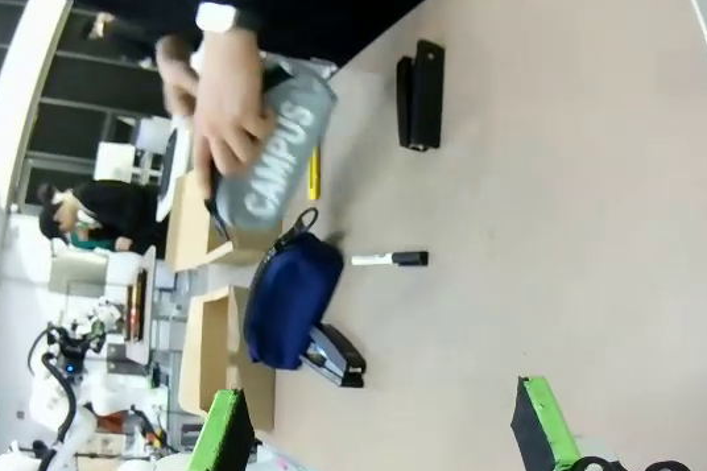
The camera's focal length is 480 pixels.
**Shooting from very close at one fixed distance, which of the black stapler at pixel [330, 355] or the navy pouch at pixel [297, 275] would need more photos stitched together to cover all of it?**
The navy pouch

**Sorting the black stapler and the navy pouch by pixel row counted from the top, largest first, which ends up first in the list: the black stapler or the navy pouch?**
The black stapler

